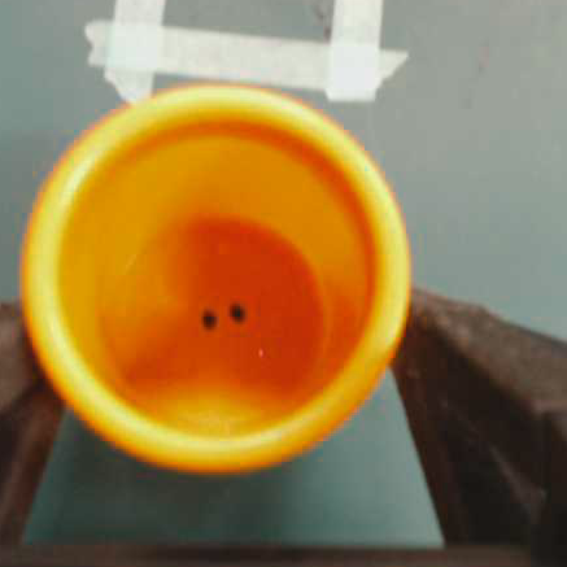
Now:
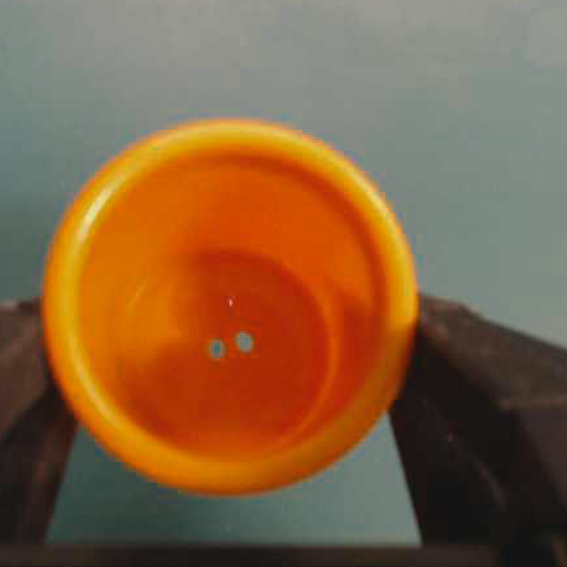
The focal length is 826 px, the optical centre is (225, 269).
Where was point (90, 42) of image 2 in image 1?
out of view
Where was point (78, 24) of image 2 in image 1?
out of view
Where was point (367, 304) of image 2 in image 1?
moved
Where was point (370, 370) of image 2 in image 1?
moved
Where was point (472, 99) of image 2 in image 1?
out of view
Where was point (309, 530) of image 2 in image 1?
out of view
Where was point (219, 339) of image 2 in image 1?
moved
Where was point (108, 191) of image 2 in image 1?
moved
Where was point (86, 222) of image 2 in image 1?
moved
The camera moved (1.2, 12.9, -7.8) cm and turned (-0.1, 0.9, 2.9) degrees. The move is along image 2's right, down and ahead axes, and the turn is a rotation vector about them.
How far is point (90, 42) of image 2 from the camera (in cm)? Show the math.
Match in image 1: out of view, so can't triangulate
Depth by eye ≈ 21.9 cm
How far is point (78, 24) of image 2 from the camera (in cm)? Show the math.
Match in image 1: out of view, so can't triangulate
Depth by eye ≈ 22.1 cm
